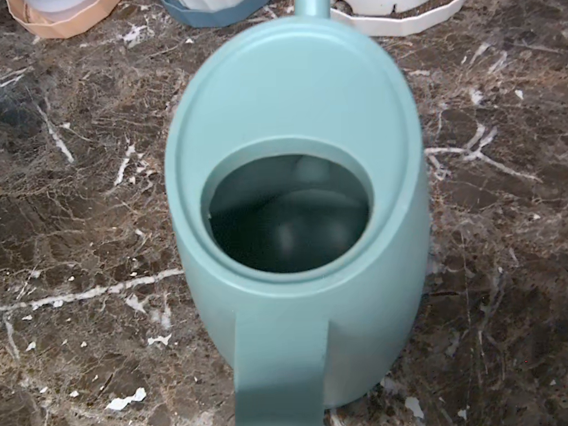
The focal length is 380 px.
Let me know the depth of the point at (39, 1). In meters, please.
0.38m or so.
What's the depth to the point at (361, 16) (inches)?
About 14in.
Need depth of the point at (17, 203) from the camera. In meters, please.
About 0.33m.
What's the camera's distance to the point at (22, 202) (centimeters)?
Estimated at 33cm.
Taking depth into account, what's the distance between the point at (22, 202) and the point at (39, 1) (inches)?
They're about 7in apart.
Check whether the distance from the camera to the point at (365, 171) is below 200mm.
Yes
